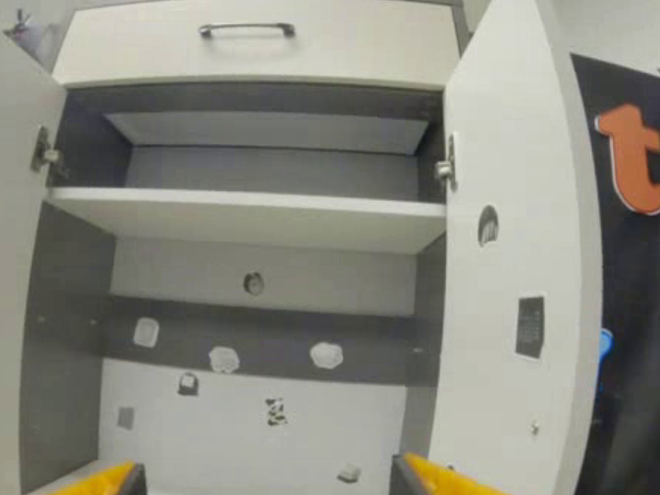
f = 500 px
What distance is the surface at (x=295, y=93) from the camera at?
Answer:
22.2 inches.
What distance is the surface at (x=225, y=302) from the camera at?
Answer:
30.1 inches.
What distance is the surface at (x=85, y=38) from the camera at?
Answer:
21.0 inches.
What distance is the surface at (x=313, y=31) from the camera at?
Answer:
21.5 inches.
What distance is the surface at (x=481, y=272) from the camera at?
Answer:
15.5 inches.
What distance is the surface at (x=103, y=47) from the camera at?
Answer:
20.9 inches.
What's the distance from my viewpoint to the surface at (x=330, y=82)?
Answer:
21.2 inches.
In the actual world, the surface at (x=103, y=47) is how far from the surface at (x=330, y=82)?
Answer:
11.7 inches.
